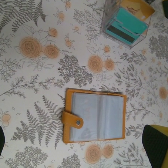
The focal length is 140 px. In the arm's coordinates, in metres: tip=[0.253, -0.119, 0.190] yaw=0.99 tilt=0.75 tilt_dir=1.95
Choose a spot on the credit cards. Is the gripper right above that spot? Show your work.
Credit cards: at (130, 20)
Going straight down, the gripper lands at: (24, 113)
Error right in the picture ≈ 0.216 m
Error up in the picture ≈ 0.199 m
Picture right, in the arm's axes = (cos(yaw), sin(yaw)) = (cos(0.99), sin(0.99)) = (0.549, 0.836)
Picture up, in the arm's axes = (-sin(yaw), cos(yaw)) = (-0.836, 0.549)
Move = error right × picture right + error up × picture up = 0.216 × (0.549, 0.836) + 0.199 × (-0.836, 0.549) = (-0.048, 0.290) m
Goal = tip + move = (0.253, -0.119) + (-0.048, 0.290) = (0.205, 0.171) m
Distance to move = √((-0.048)² + 0.290²) = 0.294 m
Lined up (within 0.02 m)? 0.294 ≥ 0.02, so no
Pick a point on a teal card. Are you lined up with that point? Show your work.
Teal card: at (124, 27)
Going straight down, the gripper lands at: (24, 113)
Error right in the picture ≈ 0.212 m
Error up in the picture ≈ 0.188 m
Picture right, in the arm's axes = (cos(yaw), sin(yaw)) = (cos(0.99), sin(0.99)) = (0.549, 0.836)
Picture up, in the arm's axes = (-sin(yaw), cos(yaw)) = (-0.836, 0.549)
Move = error right × picture right + error up × picture up = 0.212 × (0.549, 0.836) + 0.188 × (-0.836, 0.549) = (-0.041, 0.280) m
Goal = tip + move = (0.253, -0.119) + (-0.041, 0.280) = (0.212, 0.161) m
Distance to move = √((-0.041)² + 0.280²) = 0.283 m
Lined up (within 0.02 m)? 0.283 ≥ 0.02, so no
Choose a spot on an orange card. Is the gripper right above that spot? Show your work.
Orange card: at (138, 7)
Going straight down, the gripper lands at: (24, 113)
Error right in the picture ≈ 0.238 m
Error up in the picture ≈ 0.233 m
Picture right, in the arm's axes = (cos(yaw), sin(yaw)) = (cos(0.99), sin(0.99)) = (0.549, 0.836)
Picture up, in the arm's axes = (-sin(yaw), cos(yaw)) = (-0.836, 0.549)
Move = error right × picture right + error up × picture up = 0.238 × (0.549, 0.836) + 0.233 × (-0.836, 0.549) = (-0.064, 0.327) m
Goal = tip + move = (0.253, -0.119) + (-0.064, 0.327) = (0.189, 0.208) m
Distance to move = √((-0.064)² + 0.327²) = 0.333 m
Lined up (within 0.02 m)? 0.333 ≥ 0.02, so no
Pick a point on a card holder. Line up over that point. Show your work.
Card holder: at (96, 115)
Going straight down, the gripper lands at: (24, 113)
Error right in the picture ≈ 0.147 m
Error up in the picture ≈ -0.011 m
Picture right, in the arm's axes = (cos(yaw), sin(yaw)) = (cos(0.99), sin(0.99)) = (0.549, 0.836)
Picture up, in the arm's axes = (-sin(yaw), cos(yaw)) = (-0.836, 0.549)
Move = error right × picture right + error up × picture up = 0.147 × (0.549, 0.836) + (-0.011) × (-0.836, 0.549) = (0.090, 0.117) m
Goal = tip + move = (0.253, -0.119) + (0.090, 0.117) = (0.343, -0.002) m
Distance to move = √(0.090² + 0.117²) = 0.148 m
Lined up to begin with (within 0.02 m)? 0.148 ≥ 0.02, so no
